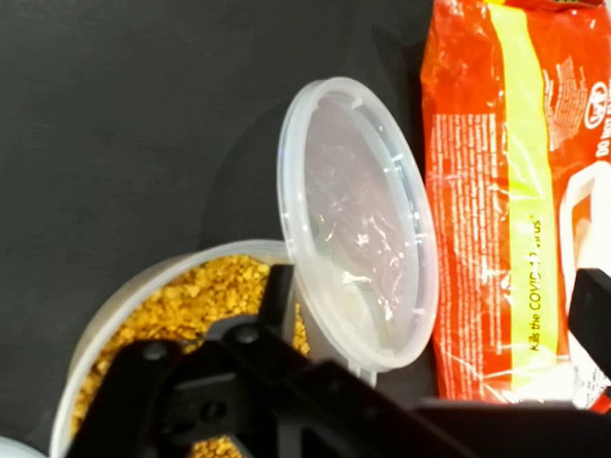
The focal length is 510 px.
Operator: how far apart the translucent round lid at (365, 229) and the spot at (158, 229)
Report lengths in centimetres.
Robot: Roughly 8.7cm in a straight line.
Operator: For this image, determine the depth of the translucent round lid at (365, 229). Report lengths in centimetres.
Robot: I'd say 22.4cm.
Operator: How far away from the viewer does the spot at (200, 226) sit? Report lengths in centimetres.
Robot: The spot at (200, 226) sits about 19.9cm away.
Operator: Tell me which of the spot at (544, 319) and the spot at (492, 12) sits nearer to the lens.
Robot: The spot at (492, 12) is nearer the lens.
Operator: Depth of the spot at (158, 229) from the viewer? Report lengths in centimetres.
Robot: It's 19.1cm away.
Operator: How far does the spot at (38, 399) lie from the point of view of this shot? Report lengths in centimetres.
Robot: I'd say 17.7cm.
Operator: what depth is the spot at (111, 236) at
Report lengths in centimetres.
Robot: Somewhere near 18.2cm.
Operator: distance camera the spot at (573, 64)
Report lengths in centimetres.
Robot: The depth is 23.5cm.
